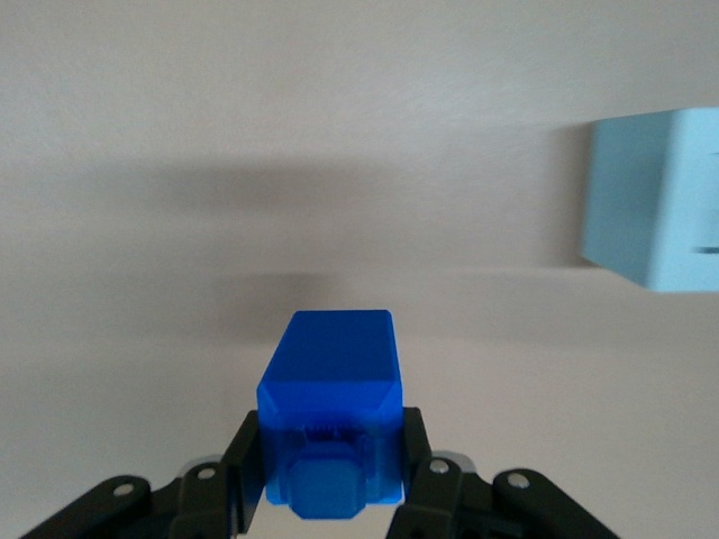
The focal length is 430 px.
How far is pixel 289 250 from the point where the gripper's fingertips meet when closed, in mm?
166

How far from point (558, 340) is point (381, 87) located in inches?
8.59

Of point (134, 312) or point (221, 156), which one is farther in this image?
point (134, 312)

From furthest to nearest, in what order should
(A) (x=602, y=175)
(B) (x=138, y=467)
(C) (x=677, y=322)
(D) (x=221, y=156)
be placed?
(B) (x=138, y=467), (C) (x=677, y=322), (D) (x=221, y=156), (A) (x=602, y=175)

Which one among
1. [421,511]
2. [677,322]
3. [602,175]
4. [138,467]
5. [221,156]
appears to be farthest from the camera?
[138,467]

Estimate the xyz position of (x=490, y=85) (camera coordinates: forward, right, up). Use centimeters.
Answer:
(27.2, 8.0, 11.7)

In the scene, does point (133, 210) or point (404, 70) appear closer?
point (404, 70)

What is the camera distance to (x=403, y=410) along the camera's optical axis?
0.138m

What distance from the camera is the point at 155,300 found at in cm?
31.1

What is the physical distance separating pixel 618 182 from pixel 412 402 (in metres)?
0.205

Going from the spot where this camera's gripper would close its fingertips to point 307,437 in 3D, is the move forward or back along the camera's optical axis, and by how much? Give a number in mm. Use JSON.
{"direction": "back", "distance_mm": 22}

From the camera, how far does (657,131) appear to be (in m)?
0.214

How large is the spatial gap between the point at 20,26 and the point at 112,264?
0.511 feet

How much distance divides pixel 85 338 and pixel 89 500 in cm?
26.7

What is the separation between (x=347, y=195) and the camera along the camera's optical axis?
29.0cm

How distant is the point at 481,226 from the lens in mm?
295

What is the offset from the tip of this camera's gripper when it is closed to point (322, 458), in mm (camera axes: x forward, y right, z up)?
(-32, -2, -1)

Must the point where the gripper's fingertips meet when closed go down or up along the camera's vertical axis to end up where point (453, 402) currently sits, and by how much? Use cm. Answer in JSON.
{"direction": "down", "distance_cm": 4.8}

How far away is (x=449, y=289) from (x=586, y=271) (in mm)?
97

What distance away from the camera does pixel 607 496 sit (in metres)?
0.352

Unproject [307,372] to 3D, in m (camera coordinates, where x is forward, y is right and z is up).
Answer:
(0.146, -0.019, -0.034)

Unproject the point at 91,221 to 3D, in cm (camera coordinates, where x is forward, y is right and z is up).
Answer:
(29.7, -18.9, 3.4)

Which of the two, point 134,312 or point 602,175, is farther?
point 134,312

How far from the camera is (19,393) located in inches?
13.08

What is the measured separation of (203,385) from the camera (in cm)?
32.8

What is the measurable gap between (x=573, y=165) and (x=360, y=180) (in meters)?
0.141

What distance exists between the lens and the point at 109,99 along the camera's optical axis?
0.277 meters
